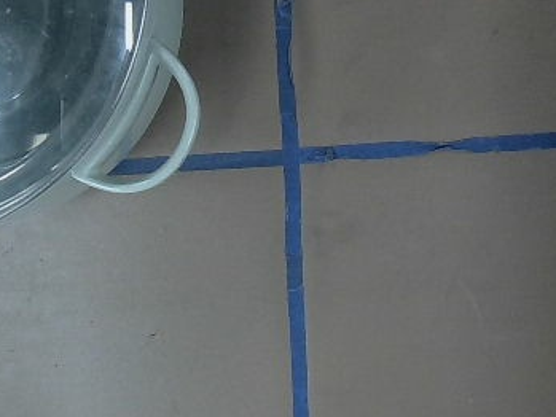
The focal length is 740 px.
depth of point column 287, row 78: 45.4 centimeters
depth of point column 19, row 169: 33.0 centimeters
range to point column 470, row 83: 45.8 centimeters
camera depth of point column 461, row 222: 46.8 centimeters
depth to point column 395, row 164: 46.2 centimeters
